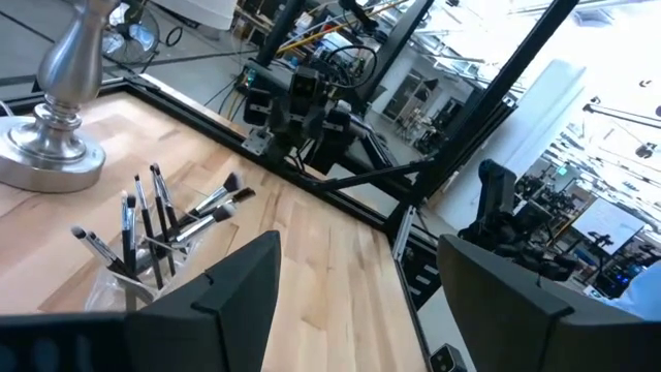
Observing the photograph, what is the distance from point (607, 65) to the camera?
373.7cm

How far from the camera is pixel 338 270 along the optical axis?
1.973 ft

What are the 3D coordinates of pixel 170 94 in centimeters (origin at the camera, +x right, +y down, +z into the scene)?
(-38.6, -22.6, 79.1)

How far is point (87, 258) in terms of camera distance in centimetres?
35.8

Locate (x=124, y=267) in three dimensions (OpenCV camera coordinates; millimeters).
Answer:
(-183, 68, 290)

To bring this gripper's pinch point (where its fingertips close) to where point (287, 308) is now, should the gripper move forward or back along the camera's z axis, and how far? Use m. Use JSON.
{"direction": "forward", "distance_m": 0.347}

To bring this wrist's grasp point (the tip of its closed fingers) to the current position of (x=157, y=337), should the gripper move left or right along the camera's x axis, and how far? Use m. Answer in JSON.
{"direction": "left", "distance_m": 0.033}

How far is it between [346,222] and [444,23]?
4.505m

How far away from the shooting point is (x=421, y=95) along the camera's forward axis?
179.78 inches

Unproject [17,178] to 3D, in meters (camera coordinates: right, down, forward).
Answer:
(-0.364, -0.013, 0.381)

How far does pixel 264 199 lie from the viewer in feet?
2.165

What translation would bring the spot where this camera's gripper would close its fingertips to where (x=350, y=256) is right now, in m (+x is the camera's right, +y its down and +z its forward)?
(0.024, 0.113, 0.552)

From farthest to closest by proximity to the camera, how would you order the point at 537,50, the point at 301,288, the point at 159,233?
the point at 537,50 → the point at 301,288 → the point at 159,233

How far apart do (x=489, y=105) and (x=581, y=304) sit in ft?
2.412

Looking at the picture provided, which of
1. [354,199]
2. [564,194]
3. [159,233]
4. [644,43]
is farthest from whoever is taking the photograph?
[564,194]

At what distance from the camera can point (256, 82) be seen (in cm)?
105.6

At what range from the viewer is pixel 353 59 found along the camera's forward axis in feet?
3.118

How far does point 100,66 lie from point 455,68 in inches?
187.39

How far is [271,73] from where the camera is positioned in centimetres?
105.5

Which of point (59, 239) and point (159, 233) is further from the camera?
point (159, 233)

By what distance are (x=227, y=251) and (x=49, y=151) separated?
0.251m

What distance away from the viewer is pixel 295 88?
23.37 inches

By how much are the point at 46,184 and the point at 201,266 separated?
0.205 meters

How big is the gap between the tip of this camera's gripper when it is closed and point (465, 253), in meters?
0.032

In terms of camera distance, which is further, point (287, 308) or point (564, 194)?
point (564, 194)

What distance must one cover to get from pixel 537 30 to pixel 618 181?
4.997 meters

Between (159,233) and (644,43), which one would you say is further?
(644,43)
